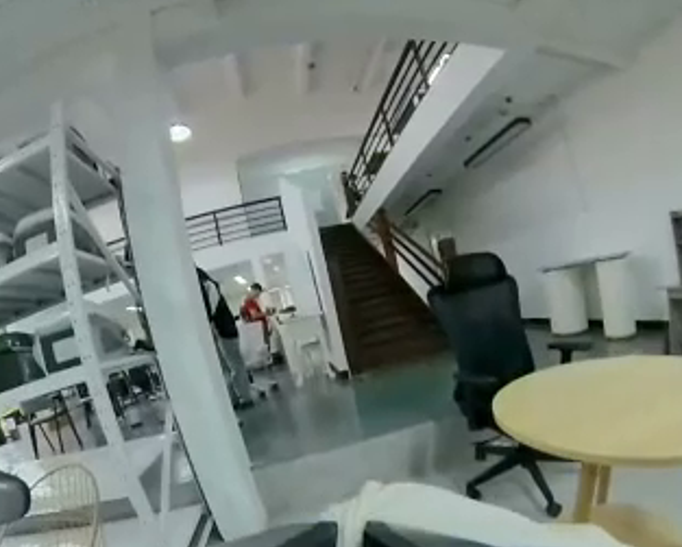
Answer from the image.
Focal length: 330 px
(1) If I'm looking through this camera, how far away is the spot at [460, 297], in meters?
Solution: Maybe 1.568 m.
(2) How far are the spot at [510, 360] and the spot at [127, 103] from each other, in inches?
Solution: I get 90.9 in.
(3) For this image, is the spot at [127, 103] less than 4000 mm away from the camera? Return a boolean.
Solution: true
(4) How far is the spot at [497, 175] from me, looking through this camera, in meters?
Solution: It's 4.311 m away.
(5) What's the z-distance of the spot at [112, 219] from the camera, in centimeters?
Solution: I'd estimate 554.2 cm.
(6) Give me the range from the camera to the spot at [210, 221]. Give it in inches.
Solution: I'd say 289.2 in.
